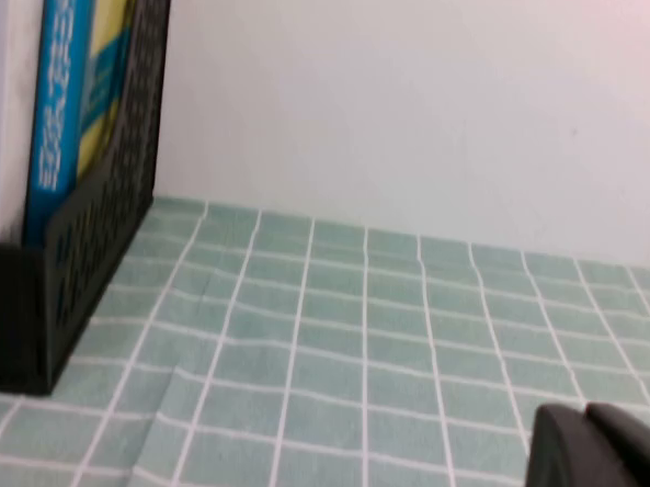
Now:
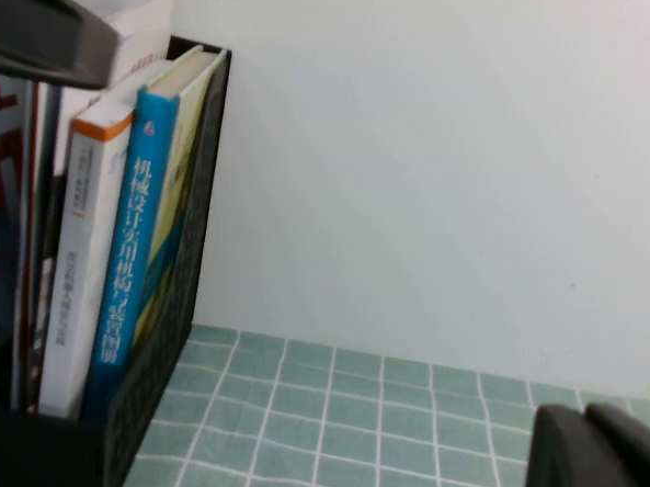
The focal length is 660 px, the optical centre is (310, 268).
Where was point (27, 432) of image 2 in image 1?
out of view
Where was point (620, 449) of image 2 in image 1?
on the gripper
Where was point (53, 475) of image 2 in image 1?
out of view
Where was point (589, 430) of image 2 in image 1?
on the gripper
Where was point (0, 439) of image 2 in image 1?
out of view
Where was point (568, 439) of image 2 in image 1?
on the gripper
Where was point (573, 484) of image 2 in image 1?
on the gripper
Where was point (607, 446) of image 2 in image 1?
on the gripper
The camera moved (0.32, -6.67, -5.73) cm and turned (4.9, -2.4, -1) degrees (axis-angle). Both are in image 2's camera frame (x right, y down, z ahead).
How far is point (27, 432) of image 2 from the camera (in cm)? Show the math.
Same point in image 1: out of view, so can't triangulate
Depth ≈ 37.7 cm
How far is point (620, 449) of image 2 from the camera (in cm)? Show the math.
Same point in image 1: it moves with the camera, so can't triangulate
Depth ≈ 9.5 cm
